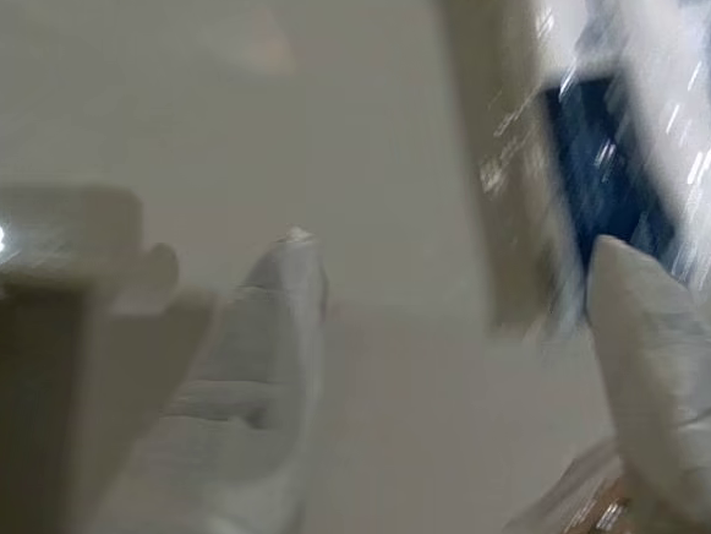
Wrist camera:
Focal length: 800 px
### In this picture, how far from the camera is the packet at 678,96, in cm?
24.5

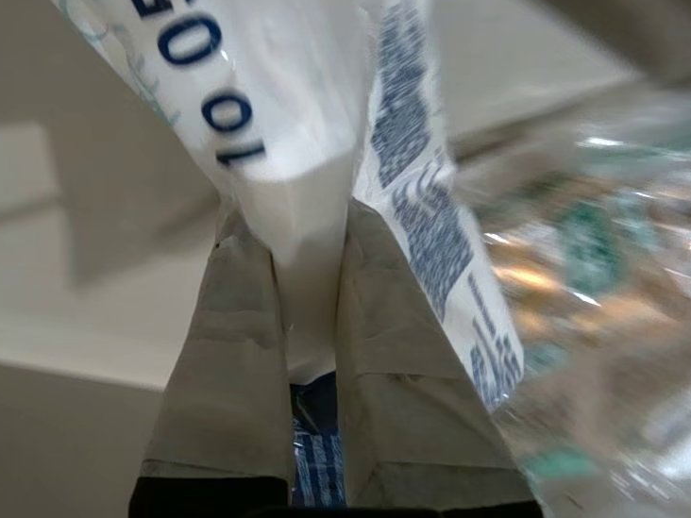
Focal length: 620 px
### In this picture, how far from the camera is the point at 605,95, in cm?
29.9

